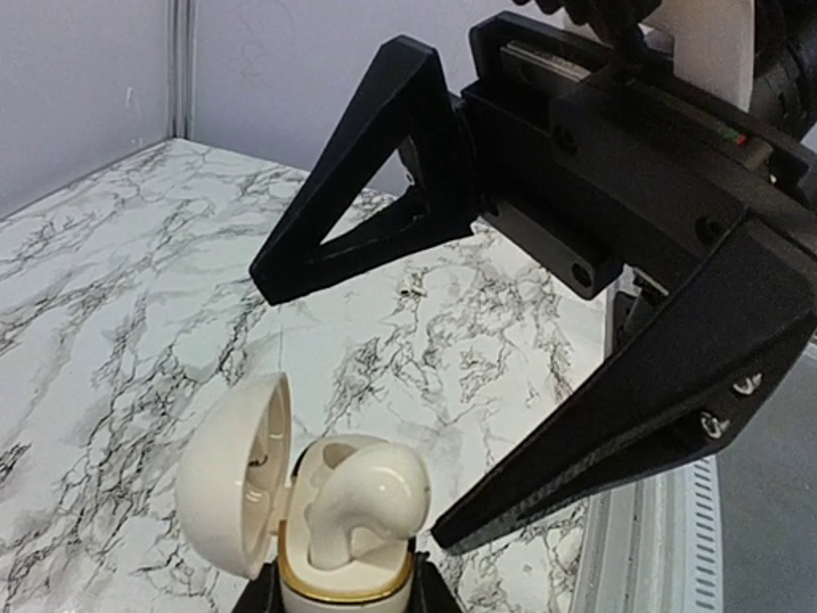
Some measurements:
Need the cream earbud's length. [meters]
Physically, the cream earbud is about 0.019 metres in length.
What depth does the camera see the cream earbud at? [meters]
The depth at the cream earbud is 0.076 metres.
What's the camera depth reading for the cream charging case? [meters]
The range from the camera to the cream charging case is 0.071 metres.
